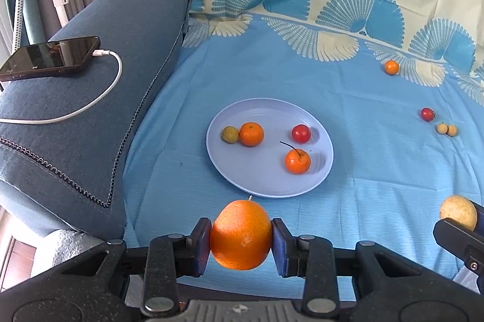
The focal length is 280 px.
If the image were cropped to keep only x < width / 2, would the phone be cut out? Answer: no
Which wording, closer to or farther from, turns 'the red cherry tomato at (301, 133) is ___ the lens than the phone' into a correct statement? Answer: farther from
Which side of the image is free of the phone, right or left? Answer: right
